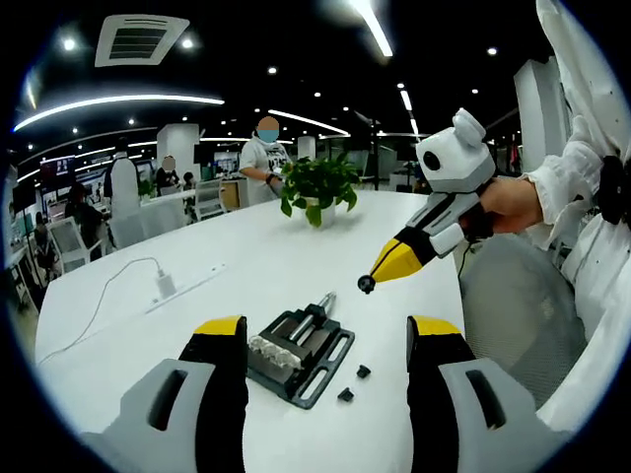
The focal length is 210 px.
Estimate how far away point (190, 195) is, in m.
2.741
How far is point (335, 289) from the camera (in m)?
0.438
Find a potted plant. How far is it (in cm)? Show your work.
Location: (316, 186)
Opposite edges: (281, 196), (351, 187)
Apparent size = √((351 − 281)² + (196 − 187)²) = 71 px
Real size ≈ 27.9 cm
Depth = focal length × real size / apparent size = 210 × 27.9 / 71 = 82.5 cm
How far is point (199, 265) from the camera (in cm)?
53.2
